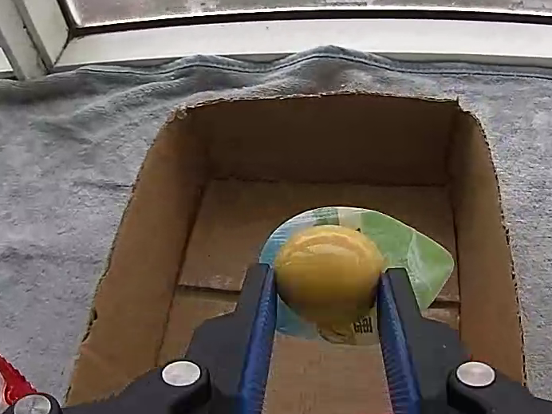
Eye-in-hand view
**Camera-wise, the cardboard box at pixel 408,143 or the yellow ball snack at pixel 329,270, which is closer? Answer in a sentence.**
The nearer to the camera, of the cardboard box at pixel 408,143 and the yellow ball snack at pixel 329,270, is the yellow ball snack.

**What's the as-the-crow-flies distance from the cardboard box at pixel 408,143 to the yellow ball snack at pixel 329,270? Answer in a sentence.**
The cardboard box at pixel 408,143 and the yellow ball snack at pixel 329,270 sit about 173 mm from each other.

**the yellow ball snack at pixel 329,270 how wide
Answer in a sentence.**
The yellow ball snack at pixel 329,270 is approximately 26 mm in width.

